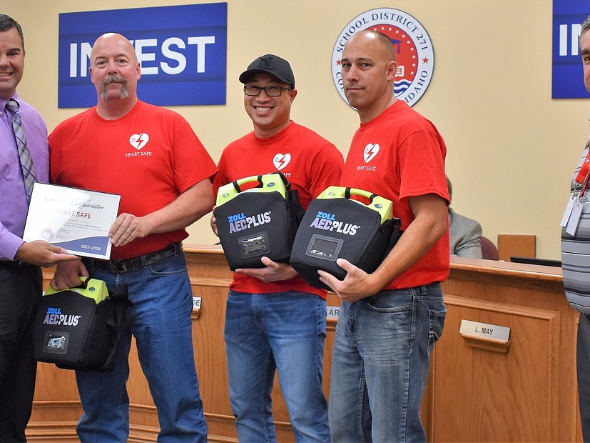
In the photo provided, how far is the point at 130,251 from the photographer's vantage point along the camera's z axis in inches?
86.5

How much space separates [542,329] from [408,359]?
2.22 feet

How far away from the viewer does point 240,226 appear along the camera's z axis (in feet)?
6.64

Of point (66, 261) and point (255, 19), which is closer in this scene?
point (66, 261)

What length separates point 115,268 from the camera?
222cm

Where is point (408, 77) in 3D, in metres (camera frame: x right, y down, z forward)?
(0.76, -0.96, 4.72)

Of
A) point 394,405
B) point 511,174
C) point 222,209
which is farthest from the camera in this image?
point 511,174

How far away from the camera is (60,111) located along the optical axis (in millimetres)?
5519

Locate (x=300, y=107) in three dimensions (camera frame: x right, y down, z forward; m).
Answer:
(0.04, -0.80, 5.02)

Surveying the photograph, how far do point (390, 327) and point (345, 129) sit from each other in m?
3.32

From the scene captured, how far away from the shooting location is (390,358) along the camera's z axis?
1734 millimetres

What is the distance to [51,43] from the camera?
5519mm

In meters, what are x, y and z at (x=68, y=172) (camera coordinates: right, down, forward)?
(-0.71, -0.15, 2.27)

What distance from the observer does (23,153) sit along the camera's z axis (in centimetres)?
221

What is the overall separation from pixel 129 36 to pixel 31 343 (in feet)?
11.6

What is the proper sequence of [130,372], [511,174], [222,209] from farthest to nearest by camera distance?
[511,174], [130,372], [222,209]

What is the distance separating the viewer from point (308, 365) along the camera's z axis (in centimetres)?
213

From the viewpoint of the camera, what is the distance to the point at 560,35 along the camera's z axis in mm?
4310

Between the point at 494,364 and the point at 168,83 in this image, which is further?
the point at 168,83

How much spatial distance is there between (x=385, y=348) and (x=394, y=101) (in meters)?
0.65

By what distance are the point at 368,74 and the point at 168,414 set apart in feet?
3.96

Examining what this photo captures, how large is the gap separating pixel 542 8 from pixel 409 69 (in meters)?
0.91

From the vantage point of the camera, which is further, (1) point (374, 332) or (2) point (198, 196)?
(2) point (198, 196)
